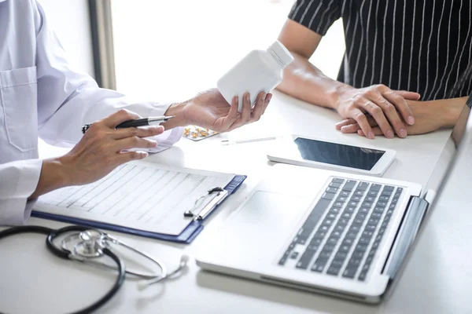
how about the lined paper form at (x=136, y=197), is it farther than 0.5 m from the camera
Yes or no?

yes

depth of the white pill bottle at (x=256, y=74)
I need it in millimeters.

About 1262 mm from the camera.

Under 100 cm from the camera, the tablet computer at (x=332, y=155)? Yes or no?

no

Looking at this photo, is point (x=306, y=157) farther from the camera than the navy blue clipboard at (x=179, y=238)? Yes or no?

yes

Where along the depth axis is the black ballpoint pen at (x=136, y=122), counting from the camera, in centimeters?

Around 122.0 cm.

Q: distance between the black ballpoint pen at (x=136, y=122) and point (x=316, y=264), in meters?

Roughly 0.366 m in a straight line.

